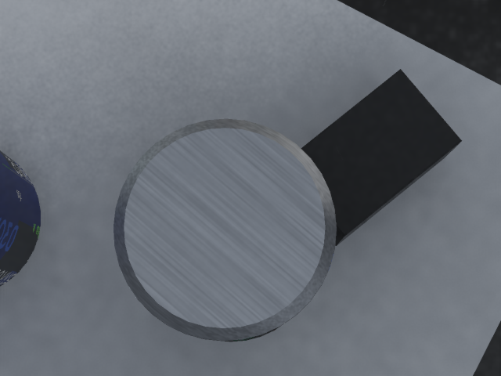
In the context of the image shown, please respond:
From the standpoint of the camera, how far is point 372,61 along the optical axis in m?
0.455

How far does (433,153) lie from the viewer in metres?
0.408

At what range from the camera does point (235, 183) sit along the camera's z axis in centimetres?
33.5

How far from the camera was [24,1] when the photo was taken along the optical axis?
46.0 cm

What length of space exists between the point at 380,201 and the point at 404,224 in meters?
0.043

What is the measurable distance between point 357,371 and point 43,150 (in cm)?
16.8

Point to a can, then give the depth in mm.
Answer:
(225, 229), 333 mm

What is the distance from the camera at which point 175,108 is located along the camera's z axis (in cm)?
45.2

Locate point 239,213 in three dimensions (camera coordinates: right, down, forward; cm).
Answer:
(-0.3, 0.8, 33.4)

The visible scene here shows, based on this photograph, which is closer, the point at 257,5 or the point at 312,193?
the point at 312,193

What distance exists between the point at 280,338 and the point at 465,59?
0.864ft

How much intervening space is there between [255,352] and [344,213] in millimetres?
76

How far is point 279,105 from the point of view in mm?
452

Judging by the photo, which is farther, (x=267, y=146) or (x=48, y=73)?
(x=48, y=73)

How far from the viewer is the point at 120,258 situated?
33.4cm

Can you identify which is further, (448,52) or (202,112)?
(448,52)

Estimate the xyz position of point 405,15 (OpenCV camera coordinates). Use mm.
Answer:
(95, -107, 627)

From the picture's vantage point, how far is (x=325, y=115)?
17.75 inches
